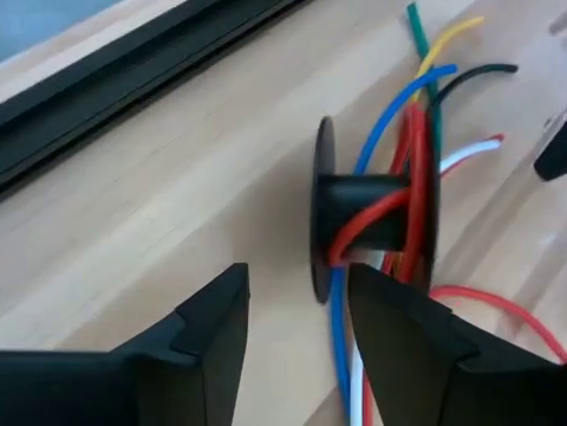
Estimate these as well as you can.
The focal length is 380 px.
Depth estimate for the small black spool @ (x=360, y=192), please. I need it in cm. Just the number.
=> 14.1
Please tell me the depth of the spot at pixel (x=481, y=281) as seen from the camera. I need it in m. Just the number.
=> 0.198
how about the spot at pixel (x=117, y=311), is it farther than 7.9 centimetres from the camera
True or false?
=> true
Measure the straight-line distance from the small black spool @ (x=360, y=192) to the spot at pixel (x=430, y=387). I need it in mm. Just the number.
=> 86
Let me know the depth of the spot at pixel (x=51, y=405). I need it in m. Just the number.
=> 0.034
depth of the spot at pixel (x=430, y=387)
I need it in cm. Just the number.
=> 6.3
